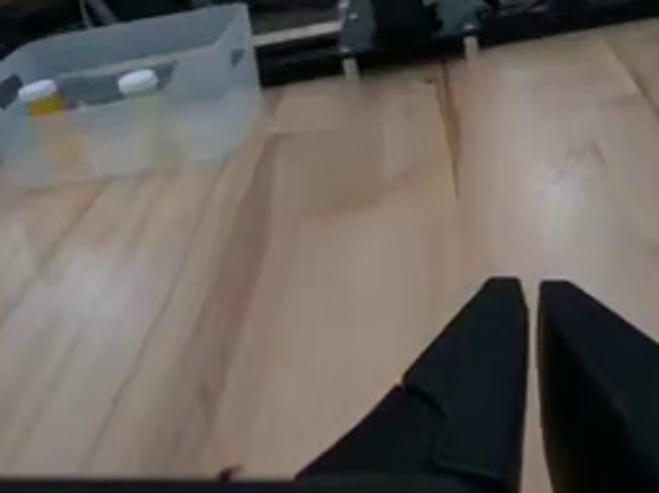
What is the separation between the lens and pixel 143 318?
45.9 cm

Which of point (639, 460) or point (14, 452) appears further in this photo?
point (14, 452)

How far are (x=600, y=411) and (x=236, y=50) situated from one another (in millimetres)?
608

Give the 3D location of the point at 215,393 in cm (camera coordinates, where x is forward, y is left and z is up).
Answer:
(38.7, 4.8, -6.4)

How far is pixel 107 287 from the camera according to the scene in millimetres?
497

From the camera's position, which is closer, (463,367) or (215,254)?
(463,367)

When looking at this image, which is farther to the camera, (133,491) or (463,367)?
(463,367)

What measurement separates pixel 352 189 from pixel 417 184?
0.043 metres

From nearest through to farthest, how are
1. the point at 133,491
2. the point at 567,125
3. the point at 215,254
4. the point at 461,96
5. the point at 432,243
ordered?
the point at 133,491
the point at 432,243
the point at 215,254
the point at 567,125
the point at 461,96

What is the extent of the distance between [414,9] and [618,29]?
0.178 m

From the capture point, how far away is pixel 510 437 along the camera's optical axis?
0.067 meters

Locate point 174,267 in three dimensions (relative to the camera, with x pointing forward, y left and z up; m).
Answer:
(0.500, 0.085, -0.011)

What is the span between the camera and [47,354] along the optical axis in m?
0.449

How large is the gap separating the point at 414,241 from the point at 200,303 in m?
0.118

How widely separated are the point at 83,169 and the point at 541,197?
0.352 metres

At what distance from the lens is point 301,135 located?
0.637 metres

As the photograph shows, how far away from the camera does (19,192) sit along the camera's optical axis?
662mm

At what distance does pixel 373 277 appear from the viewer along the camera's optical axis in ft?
1.432

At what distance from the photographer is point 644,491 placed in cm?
6.4

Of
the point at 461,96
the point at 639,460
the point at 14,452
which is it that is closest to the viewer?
the point at 639,460

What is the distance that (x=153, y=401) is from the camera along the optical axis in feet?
1.291

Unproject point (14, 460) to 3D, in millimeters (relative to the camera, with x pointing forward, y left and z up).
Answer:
(382, 129, -89)

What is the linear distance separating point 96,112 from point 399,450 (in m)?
0.596
